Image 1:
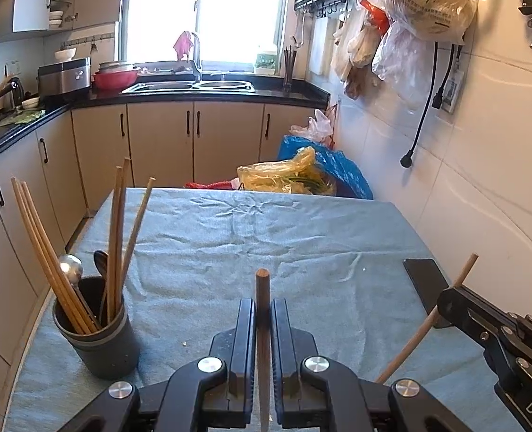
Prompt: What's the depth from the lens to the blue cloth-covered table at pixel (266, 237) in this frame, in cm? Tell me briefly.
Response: Depth: 54 centimetres.

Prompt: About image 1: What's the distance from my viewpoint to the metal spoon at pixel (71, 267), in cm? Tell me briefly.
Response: Maybe 27 centimetres.

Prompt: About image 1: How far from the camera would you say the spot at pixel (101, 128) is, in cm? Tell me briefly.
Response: Approximately 139 centimetres.

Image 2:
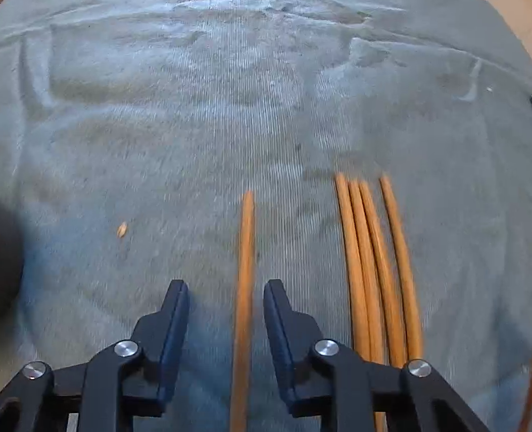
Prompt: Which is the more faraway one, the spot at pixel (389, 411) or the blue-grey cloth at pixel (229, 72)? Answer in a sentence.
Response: The more distant is the blue-grey cloth at pixel (229, 72).

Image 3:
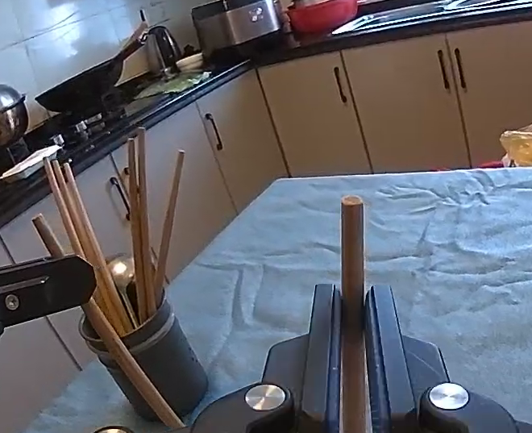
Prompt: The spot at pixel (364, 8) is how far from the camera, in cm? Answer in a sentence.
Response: It's 198 centimetres away.

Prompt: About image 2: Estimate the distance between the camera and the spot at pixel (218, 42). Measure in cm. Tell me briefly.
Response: 19 centimetres or so.

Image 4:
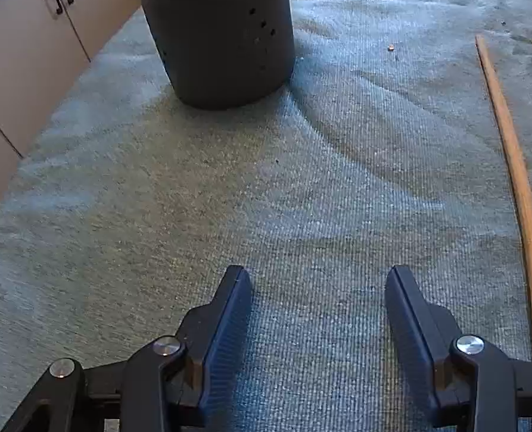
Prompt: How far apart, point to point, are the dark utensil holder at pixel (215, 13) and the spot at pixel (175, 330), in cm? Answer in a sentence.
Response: It's about 13 centimetres.

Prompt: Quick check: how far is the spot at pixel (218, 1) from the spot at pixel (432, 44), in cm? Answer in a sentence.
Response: I get 14 centimetres.

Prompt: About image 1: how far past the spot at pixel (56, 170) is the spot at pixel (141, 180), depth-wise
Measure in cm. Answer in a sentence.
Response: The spot at pixel (141, 180) is farther by 39 centimetres.

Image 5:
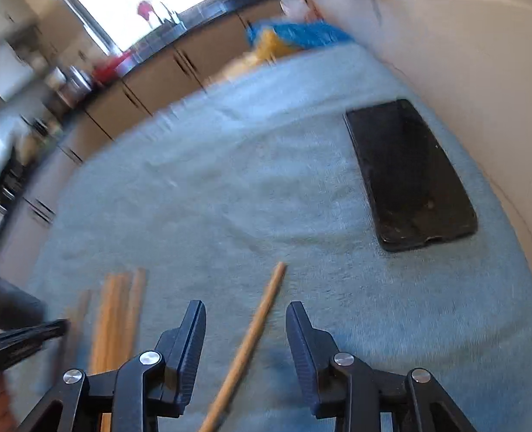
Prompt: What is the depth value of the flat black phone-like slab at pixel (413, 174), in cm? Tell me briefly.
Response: Roughly 18 centimetres from the viewpoint.

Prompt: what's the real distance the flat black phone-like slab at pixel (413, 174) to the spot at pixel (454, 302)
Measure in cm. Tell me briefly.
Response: Somewhere around 10 centimetres.

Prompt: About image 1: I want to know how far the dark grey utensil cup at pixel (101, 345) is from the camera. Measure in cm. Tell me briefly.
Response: 23 centimetres or so.

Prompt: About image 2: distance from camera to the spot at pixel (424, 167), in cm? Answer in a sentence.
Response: The camera is 18 centimetres from the spot at pixel (424, 167).

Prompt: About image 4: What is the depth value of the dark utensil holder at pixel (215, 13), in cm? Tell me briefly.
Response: Around 14 centimetres.

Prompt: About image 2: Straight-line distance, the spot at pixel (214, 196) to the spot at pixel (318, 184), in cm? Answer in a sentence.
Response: They're about 6 centimetres apart.

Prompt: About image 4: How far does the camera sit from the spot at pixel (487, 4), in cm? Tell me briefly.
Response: Approximately 21 centimetres.

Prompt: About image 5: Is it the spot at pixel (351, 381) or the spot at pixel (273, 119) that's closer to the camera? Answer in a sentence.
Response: It looks like the spot at pixel (351, 381) is nearer.

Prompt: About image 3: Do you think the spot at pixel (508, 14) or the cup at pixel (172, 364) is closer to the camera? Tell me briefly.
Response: the cup at pixel (172, 364)

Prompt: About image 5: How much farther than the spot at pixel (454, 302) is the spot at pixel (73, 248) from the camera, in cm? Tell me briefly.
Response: Close to 22 centimetres.

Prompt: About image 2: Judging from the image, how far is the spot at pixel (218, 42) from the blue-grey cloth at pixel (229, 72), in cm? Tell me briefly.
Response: Best guess: 3 centimetres.

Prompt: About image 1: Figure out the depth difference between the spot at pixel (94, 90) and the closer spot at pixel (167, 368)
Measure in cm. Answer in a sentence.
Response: The spot at pixel (94, 90) sits 117 centimetres further back.

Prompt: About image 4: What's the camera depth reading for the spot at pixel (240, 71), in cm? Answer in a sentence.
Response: I'd estimate 17 centimetres.

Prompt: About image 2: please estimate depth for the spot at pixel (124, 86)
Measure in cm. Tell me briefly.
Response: Maybe 17 centimetres.

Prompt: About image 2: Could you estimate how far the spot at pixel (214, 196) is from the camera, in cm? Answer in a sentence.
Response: Its depth is about 15 centimetres.

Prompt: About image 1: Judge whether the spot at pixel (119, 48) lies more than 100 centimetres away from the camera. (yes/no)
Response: Yes.

